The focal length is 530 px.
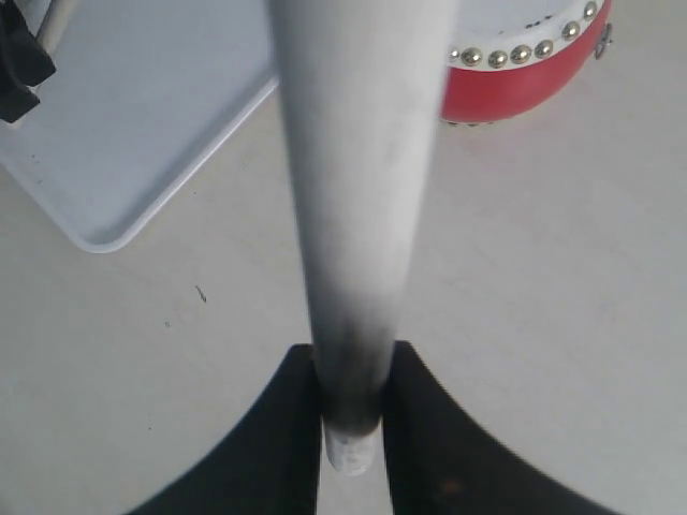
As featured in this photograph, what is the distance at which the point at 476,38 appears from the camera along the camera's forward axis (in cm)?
26.1

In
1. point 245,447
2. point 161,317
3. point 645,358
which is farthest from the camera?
point 161,317

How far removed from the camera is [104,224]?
1.283 ft

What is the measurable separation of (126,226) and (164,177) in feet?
0.147

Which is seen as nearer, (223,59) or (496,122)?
(496,122)

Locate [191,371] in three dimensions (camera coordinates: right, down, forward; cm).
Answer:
(-10.4, 9.4, 36.9)

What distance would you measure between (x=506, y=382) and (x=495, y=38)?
8.12 inches

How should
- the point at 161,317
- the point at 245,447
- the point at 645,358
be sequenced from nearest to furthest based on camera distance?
the point at 245,447, the point at 645,358, the point at 161,317

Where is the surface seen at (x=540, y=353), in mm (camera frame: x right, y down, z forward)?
(125, 74, 336)

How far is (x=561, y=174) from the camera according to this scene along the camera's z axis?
1.140 feet

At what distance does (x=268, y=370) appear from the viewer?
36.0 centimetres

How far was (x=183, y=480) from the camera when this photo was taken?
70 mm

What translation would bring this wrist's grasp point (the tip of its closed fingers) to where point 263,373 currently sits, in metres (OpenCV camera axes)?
(-0.055, 0.060, 0.241)

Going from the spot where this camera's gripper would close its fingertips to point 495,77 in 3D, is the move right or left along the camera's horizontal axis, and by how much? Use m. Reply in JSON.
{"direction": "right", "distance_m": 0.078}

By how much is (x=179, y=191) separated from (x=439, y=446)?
343mm

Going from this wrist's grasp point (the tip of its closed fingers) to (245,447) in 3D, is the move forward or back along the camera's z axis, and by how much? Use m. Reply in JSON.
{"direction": "back", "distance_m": 0.042}

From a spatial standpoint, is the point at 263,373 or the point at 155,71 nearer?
the point at 263,373

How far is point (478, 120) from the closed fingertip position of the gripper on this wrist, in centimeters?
24.4

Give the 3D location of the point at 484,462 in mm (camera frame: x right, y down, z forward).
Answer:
(19, 31, 72)

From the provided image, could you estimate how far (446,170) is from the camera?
0.359 m

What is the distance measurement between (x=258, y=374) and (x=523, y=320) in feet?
0.587

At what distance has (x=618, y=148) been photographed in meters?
0.344

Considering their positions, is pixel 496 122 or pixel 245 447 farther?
pixel 496 122

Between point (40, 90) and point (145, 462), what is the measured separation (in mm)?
288

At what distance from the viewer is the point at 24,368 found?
1.273ft

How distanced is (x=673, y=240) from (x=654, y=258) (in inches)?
0.63

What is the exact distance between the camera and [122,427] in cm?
37.1
